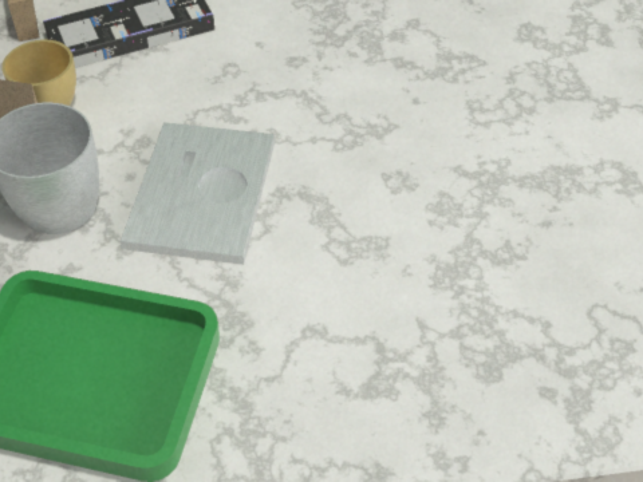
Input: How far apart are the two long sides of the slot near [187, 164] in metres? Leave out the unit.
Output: 0.008
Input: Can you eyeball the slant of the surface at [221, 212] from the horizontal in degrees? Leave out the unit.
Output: 0
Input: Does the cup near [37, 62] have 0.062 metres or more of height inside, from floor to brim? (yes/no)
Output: no
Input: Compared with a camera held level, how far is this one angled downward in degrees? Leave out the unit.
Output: 51
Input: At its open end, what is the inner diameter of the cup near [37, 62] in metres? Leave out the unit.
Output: 0.047
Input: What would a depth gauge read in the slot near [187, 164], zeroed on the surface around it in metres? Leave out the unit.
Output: 0.005
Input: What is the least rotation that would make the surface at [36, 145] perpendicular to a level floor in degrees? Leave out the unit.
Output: 6
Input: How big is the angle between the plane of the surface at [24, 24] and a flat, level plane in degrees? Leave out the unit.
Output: 90
